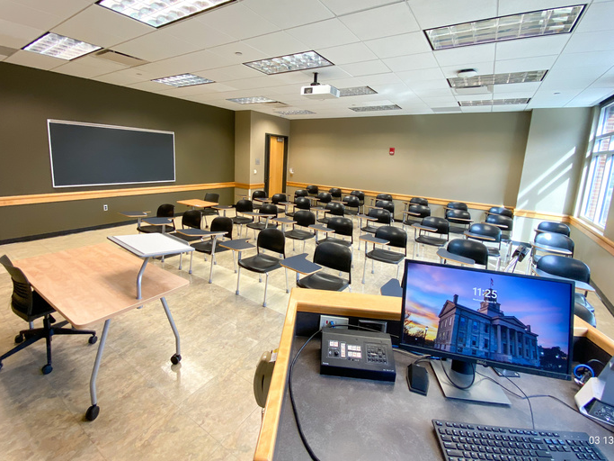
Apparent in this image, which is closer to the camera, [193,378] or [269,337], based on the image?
[193,378]

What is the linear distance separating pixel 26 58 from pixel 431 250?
7581 mm

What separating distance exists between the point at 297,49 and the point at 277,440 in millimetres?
3927

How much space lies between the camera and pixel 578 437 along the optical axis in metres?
0.91

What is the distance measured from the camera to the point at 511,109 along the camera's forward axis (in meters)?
6.72

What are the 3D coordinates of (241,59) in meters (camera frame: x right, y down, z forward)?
(-0.93, -2.39, 4.13)

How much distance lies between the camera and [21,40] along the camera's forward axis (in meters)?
3.64

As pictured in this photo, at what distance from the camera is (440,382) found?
1.11 metres

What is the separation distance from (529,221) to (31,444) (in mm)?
8568

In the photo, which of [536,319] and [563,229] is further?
[563,229]

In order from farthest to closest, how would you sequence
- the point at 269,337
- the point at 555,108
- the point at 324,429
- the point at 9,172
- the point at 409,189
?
the point at 409,189, the point at 555,108, the point at 9,172, the point at 269,337, the point at 324,429

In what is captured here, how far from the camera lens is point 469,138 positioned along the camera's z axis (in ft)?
24.6

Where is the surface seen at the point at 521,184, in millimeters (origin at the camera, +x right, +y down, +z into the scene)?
(4844, -1046, 6801)

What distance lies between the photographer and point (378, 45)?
3388mm

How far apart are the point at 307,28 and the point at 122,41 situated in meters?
2.40

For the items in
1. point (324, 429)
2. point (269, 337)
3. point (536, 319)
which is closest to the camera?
point (324, 429)

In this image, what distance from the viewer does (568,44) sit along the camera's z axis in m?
3.12

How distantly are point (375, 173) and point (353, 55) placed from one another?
5.46 meters

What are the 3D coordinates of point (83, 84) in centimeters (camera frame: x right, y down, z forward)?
(-431, -281, 558)

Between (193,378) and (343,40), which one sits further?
(343,40)

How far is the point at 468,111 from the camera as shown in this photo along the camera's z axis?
7191 millimetres

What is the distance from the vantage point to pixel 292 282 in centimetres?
416

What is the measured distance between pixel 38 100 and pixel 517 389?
7.36 metres
